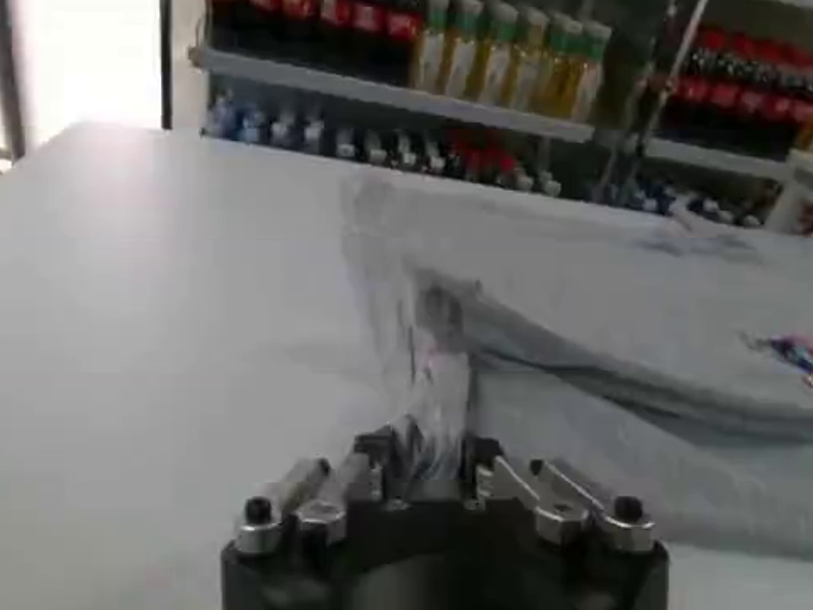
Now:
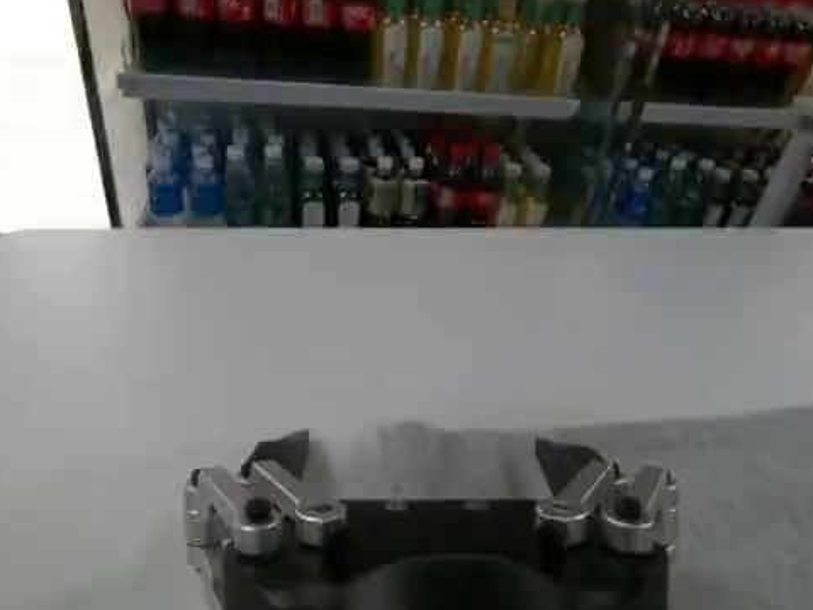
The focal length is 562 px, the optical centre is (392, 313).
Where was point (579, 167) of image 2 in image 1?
[590, 189]
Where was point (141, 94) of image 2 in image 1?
[207, 65]
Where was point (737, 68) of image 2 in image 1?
[746, 119]
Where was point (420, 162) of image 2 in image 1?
[441, 162]
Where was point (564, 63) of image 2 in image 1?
[582, 92]
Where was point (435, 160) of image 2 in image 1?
[456, 163]
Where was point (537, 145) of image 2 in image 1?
[551, 166]
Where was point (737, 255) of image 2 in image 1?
[643, 230]
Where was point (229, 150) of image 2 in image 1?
[275, 126]
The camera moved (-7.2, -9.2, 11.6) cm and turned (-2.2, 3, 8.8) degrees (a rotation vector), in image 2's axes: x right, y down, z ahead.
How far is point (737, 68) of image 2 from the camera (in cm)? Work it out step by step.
In image 1: (746, 119)
Lens distortion: small
With the camera's turn undone = (746, 119) rotated by (2.2, -3, -8.8) degrees = (677, 51)
Parallax in x = 677 - 737 = -60 px
Pixels from centre = 677 - 392 = 285 px
Depth = (focal length * move right - pixels from centre * move ahead) / parallax = (562 * (-7.2) - 285 * 11.6) / (-60) = (-4046.4 - 3306) / (-60) = -7352.4 / (-60) = 122.5 cm
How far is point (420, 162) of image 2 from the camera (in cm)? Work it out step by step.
In image 1: (441, 162)
Lens distortion: small
With the camera's turn undone = (441, 162) rotated by (2.2, -3, -8.8) degrees = (386, 135)
Parallax in x = 386 - 420 = -34 px
Pixels from centre = 386 - 392 = -6 px
Depth = (focal length * move right - pixels from centre * move ahead) / parallax = (562 * (-7.2) - (-6) * 11.6) / (-34) = (-4046.4 - (-69.6)) / (-34) = -3976.8 / (-34) = 117.0 cm
